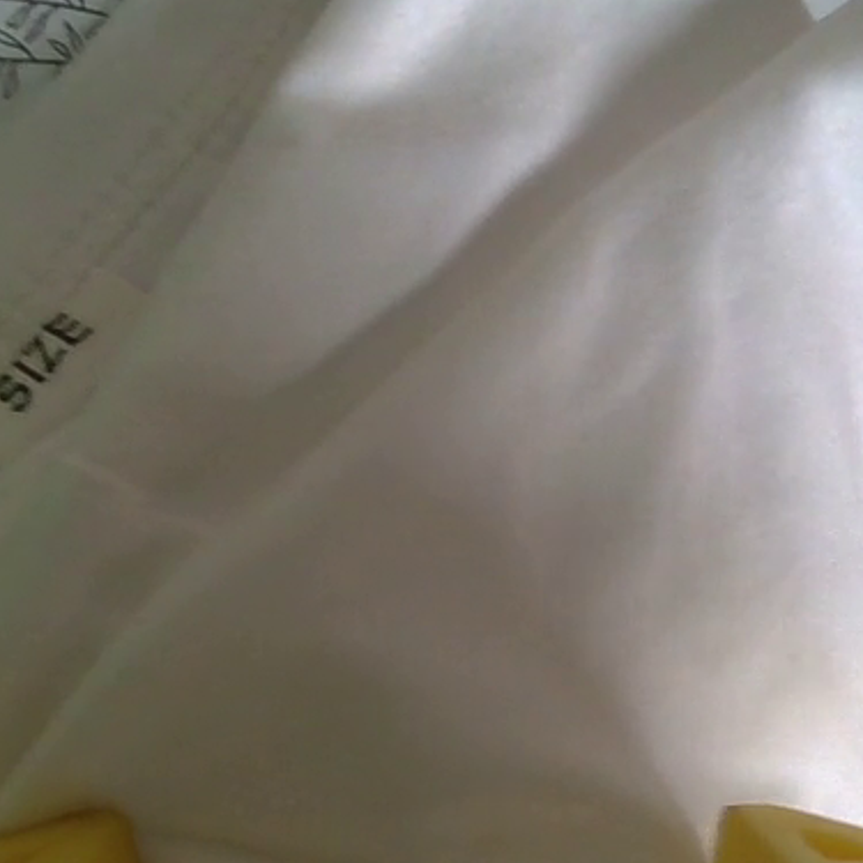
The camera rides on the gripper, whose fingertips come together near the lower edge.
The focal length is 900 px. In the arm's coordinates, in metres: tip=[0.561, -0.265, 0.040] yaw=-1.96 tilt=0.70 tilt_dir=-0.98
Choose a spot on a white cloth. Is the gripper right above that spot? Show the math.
White cloth: at (541, 495)
Going straight down, the gripper lands at: (365, 821)
Offset right in the image ≈ 0.025 m
Offset up in the image ≈ 0.041 m
Image right, in the arm's axes = (cos(yaw), sin(yaw)) = (cos(-1.96), sin(-1.96)) = (-0.379, -0.925)
Image up, in the arm's axes = (-sin(yaw), cos(yaw)) = (0.925, -0.379)
Move = offset right × image right + offset up × image up = 0.025 × (-0.379, -0.925) + 0.041 × (0.925, -0.379) = (0.028, -0.039) m
Target = tip + move = (0.561, -0.265) + (0.028, -0.039) = (0.589, -0.304) m
Length of the move = √(0.028² + (-0.039)²) = 0.048 m
Lined up (within 0.02 m)? 0.048 ≥ 0.02, so no
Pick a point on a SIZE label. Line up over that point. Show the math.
SIZE label: at (44, 383)
Going straight down, the gripper lands at: (365, 821)
Offset right in the image ≈ -0.038 m
Offset up in the image ≈ 0.050 m
Image right, in the arm's axes = (cos(yaw), sin(yaw)) = (cos(-1.96), sin(-1.96)) = (-0.379, -0.925)
Image up, in the arm's axes = (-sin(yaw), cos(yaw)) = (0.925, -0.379)
Move = offset right × image right + offset up × image up = -0.038 × (-0.379, -0.925) + 0.050 × (0.925, -0.379) = (0.061, 0.016) m
Target = tip + move = (0.561, -0.265) + (0.061, 0.016) = (0.622, -0.249) m
Length of the move = √(0.061² + 0.016²) = 0.063 m
Lined up before moving (within 0.02 m)? 0.063 ≥ 0.02, so no
